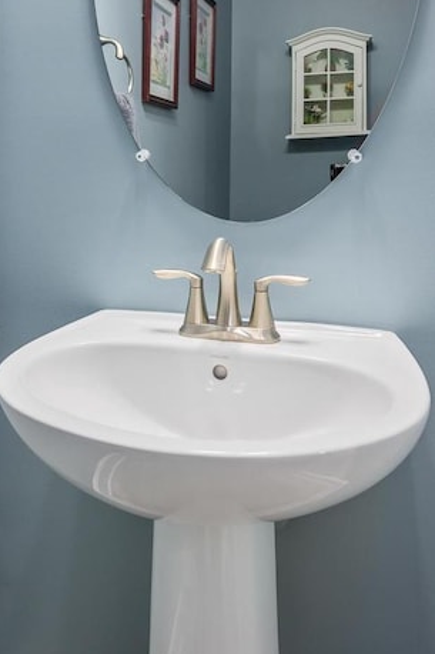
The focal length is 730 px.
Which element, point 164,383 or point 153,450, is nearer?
point 153,450

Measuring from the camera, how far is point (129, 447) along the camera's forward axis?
2.50 feet

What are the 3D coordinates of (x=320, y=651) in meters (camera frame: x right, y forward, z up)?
(0.16, 1.32, -0.51)

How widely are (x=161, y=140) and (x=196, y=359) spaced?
39 cm

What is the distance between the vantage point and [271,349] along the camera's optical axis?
3.60 ft

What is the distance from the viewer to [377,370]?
3.32 ft

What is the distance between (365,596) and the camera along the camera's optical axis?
128 centimetres

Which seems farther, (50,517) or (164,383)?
(50,517)

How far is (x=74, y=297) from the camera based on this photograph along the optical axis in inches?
52.4

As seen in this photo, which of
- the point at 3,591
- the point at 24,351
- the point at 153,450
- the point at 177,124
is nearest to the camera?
the point at 153,450

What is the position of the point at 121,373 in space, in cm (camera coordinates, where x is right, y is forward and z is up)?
(-15, 114, -7)

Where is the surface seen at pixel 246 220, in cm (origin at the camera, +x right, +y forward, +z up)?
(5, 122, 18)

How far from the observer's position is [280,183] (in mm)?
1195

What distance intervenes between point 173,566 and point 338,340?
393 mm

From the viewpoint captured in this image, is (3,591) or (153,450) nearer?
(153,450)

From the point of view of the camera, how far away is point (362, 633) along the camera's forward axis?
4.25 feet

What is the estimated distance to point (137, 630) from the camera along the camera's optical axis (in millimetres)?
1397

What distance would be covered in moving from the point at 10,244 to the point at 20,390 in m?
0.53

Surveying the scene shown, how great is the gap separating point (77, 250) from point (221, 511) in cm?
65

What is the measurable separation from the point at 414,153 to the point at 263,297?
33 centimetres

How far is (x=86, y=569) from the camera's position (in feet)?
4.63

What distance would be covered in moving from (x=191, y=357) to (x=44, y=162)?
0.48 meters

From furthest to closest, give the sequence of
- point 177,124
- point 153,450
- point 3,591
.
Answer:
point 3,591 > point 177,124 > point 153,450
